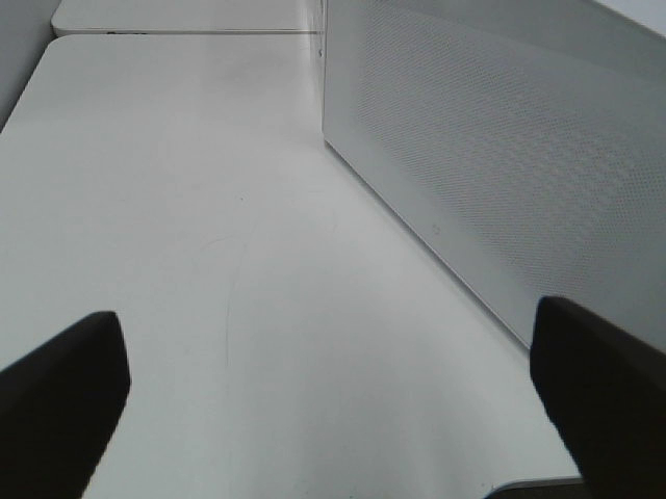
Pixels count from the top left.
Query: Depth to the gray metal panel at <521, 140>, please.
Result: 31.3 centimetres
